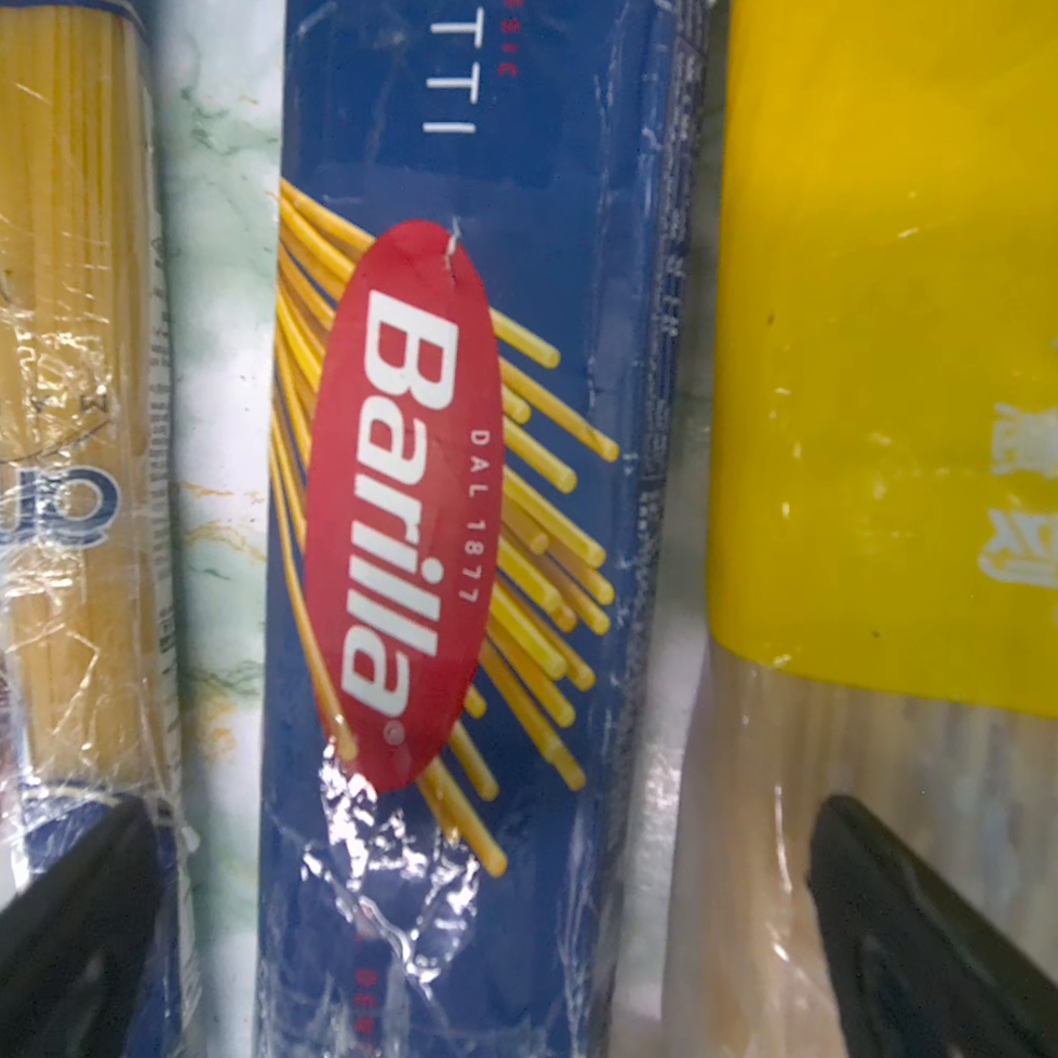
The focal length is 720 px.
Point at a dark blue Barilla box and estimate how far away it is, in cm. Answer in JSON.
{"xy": [465, 411], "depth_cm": 11.2}
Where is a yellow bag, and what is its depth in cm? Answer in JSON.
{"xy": [1014, 299], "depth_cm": 9.5}
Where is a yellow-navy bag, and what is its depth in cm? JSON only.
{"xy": [27, 357], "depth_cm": 15.6}
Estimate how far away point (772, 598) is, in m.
0.11
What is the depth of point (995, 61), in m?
0.10
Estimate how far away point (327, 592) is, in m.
0.12
